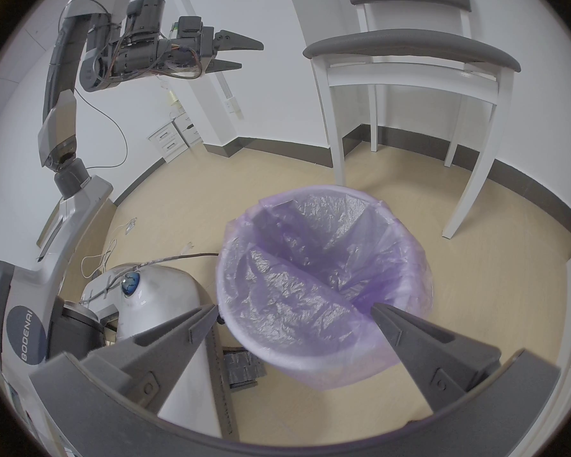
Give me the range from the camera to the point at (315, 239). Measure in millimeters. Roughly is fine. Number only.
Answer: 247
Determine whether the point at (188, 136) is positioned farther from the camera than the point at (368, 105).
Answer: yes
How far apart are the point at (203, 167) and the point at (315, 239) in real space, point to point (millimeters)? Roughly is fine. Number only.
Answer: 1338
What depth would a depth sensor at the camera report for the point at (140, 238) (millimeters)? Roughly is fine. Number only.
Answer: 899
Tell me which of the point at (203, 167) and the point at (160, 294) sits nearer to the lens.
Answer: point at (160, 294)
